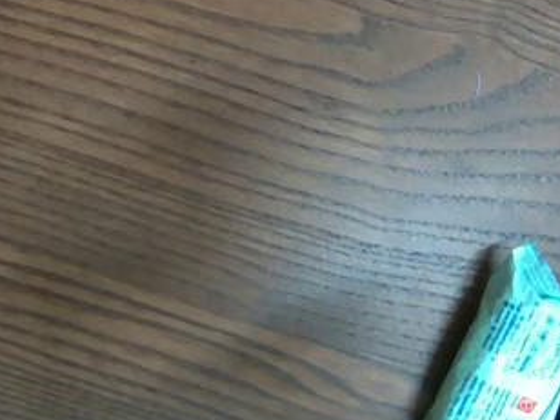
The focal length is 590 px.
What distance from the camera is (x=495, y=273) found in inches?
8.09

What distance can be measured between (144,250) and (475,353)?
119 millimetres

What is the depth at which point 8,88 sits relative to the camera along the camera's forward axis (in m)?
0.217

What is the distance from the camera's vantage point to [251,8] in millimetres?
221

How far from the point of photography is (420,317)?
214 millimetres

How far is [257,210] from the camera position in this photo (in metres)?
0.216

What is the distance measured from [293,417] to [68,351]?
0.085 metres

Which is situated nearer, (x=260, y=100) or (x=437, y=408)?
(x=437, y=408)

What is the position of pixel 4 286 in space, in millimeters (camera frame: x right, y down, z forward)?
(-101, 28, 212)

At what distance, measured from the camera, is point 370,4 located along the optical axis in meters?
0.222

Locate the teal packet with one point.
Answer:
(550, 404)

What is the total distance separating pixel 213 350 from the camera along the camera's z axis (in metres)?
0.212

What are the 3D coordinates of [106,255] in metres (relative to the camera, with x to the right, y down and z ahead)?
(-0.064, 0.017, 0.213)

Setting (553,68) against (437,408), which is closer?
(437,408)

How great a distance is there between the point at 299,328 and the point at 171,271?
0.165 ft

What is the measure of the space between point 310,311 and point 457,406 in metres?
0.058

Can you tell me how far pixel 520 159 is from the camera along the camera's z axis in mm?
219
